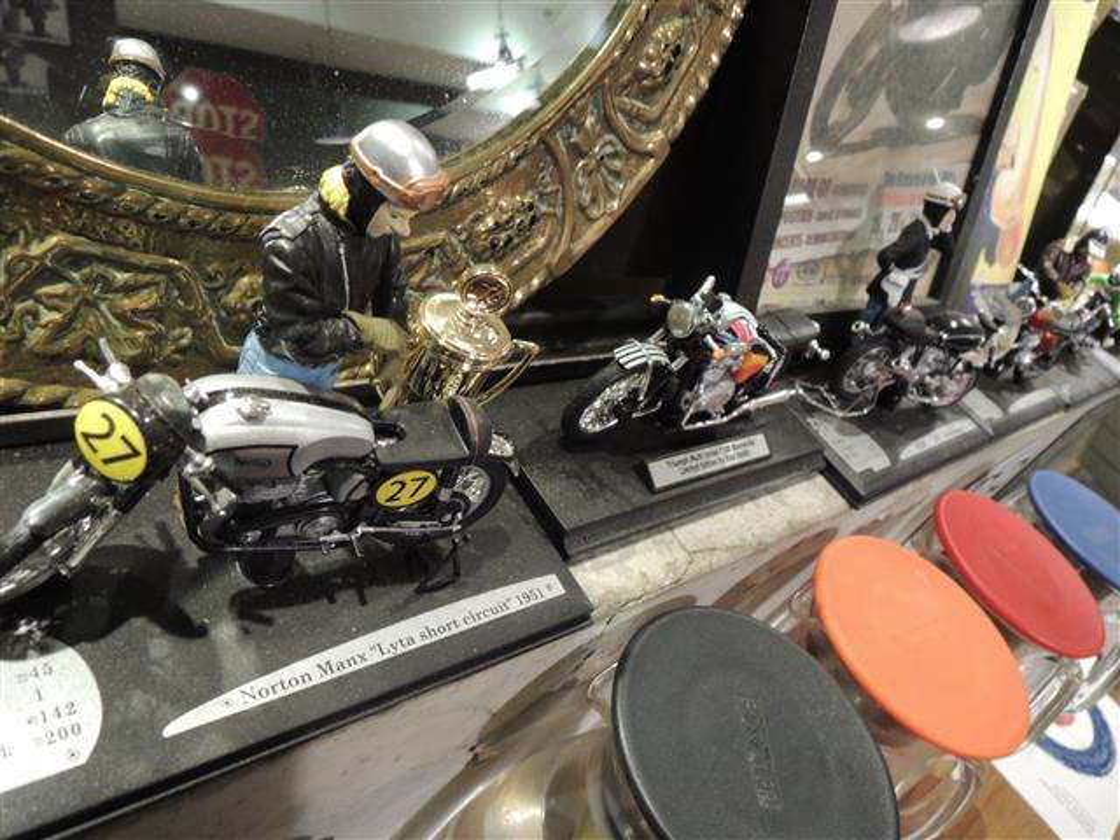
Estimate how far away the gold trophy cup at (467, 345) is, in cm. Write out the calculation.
Edge pixels: (503, 274), (382, 406)
Actual size ≈ 7.3 cm
Apparent size = sqrt((503 - 382)^2 + (406 - 274)^2) = 179 px
Focal length ≈ 780 px
Distance from the camera = focal length * actual size / apparent size = 780 * 7.3 / 179 = 31.8 cm
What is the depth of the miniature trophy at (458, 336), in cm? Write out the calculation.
Edge pixels: (505, 275), (383, 405)
Actual size ≈ 7.3 cm
Apparent size = sqrt((505 - 383)^2 + (405 - 275)^2) = 178 px
Distance from the camera = focal length * actual size / apparent size = 780 * 7.3 / 178 = 32.0 cm
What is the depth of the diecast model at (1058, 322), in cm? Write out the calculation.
Edge pixels: (1032, 270), (1000, 376)
Actual size ≈ 10.0 cm
Apparent size = sqrt((1032 - 1000)^2 + (376 - 270)^2) = 111 px
Distance from the camera = focal length * actual size / apparent size = 780 * 10.0 / 111 = 70.3 cm
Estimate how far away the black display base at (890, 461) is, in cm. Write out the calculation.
Edge pixels: (809, 431), (989, 434)
Actual size ≈ 13.1 cm
Apparent size = sqrt((989 - 809)^2 + (434 - 431)^2) = 180 px
Distance from the camera = focal length * actual size / apparent size = 780 * 13.1 / 180 = 56.8 cm
